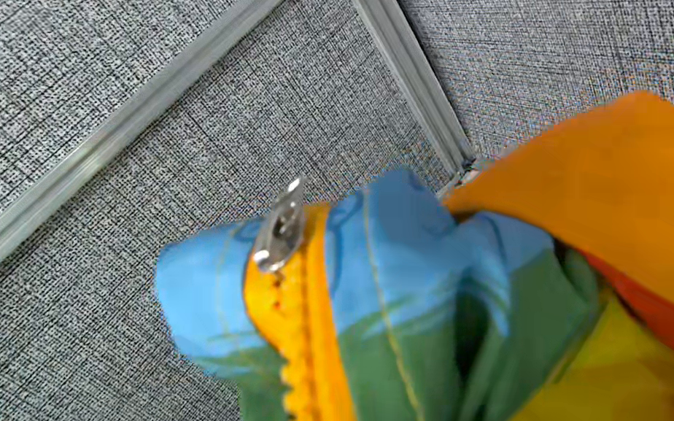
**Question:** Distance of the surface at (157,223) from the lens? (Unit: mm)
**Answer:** 600 mm

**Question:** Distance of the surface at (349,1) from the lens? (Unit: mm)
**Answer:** 639 mm

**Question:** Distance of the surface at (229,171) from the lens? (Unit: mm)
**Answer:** 627 mm

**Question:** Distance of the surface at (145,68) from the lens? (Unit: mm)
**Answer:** 535 mm

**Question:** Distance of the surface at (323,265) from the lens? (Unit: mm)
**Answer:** 76 mm

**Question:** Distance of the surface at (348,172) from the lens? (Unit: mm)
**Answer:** 726 mm

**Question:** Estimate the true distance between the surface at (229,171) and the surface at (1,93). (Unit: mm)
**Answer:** 245 mm

